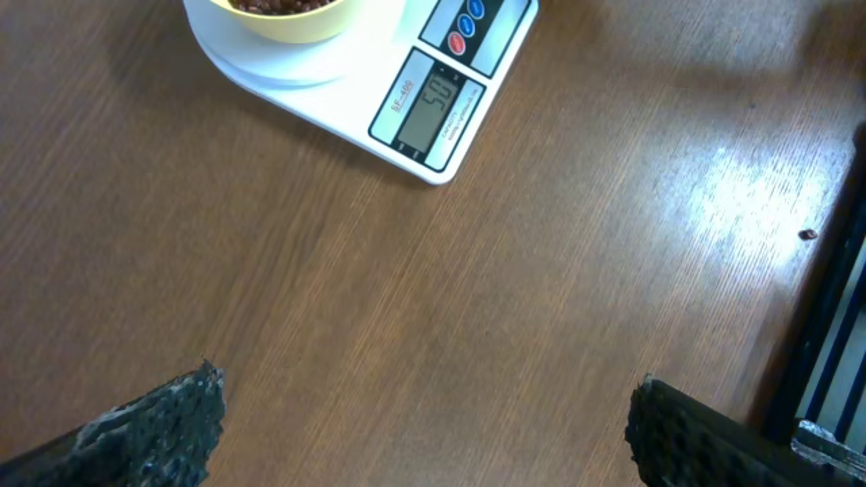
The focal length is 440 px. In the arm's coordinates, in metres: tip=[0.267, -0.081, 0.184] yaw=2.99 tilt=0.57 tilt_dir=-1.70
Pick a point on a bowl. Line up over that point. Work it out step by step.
Bowl: at (314, 26)
Going straight down, the gripper lands at: (434, 330)
Gap right in the image ~ -0.068 m
Gap up in the image ~ 0.169 m
Image right, in the arm's axes = (cos(yaw), sin(yaw)) = (cos(2.99), sin(2.99)) = (-0.989, 0.151)
Image up, in the arm's axes = (-sin(yaw), cos(yaw)) = (-0.151, -0.989)
Move = gap right * image right + gap up * image up = -0.068 * (-0.989, 0.151) + 0.169 * (-0.151, -0.989) = (0.042, -0.177) m
Target = tip + move = (0.267, -0.081) + (0.042, -0.177) = (0.309, -0.258) m
Length of the move = sqrt(0.042**2 + (-0.177)**2) = 0.182 m
Lined up before moving (within 0.02 m)? 0.182 >= 0.02, so no
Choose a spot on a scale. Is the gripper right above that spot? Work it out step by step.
Scale: at (395, 83)
Going straight down, the gripper lands at: (434, 330)
Gap right in the image ~ -0.027 m
Gap up in the image ~ 0.160 m
Image right, in the arm's axes = (cos(yaw), sin(yaw)) = (cos(2.99), sin(2.99)) = (-0.989, 0.151)
Image up, in the arm's axes = (-sin(yaw), cos(yaw)) = (-0.151, -0.989)
Move = gap right * image right + gap up * image up = -0.027 * (-0.989, 0.151) + 0.160 * (-0.151, -0.989) = (0.003, -0.162) m
Target = tip + move = (0.267, -0.081) + (0.003, -0.162) = (0.270, -0.243) m
Length of the move = sqrt(0.003**2 + (-0.162)**2) = 0.162 m
Lined up (within 0.02 m)? 0.162 >= 0.02, so no
